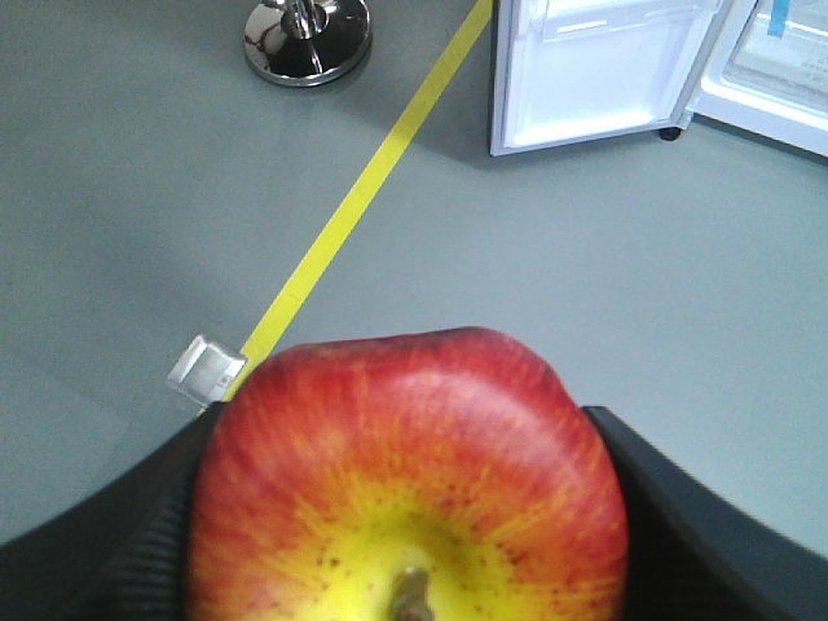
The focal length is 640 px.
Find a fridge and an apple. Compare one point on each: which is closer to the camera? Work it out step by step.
Fridge: pixel (585, 70), depth: about 110.1 cm
Apple: pixel (409, 478), depth: about 9.3 cm
Comparison: 9.3 < 110.1
Answer: apple
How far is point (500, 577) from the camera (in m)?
0.094
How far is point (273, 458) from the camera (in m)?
0.092
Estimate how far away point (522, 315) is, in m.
1.188
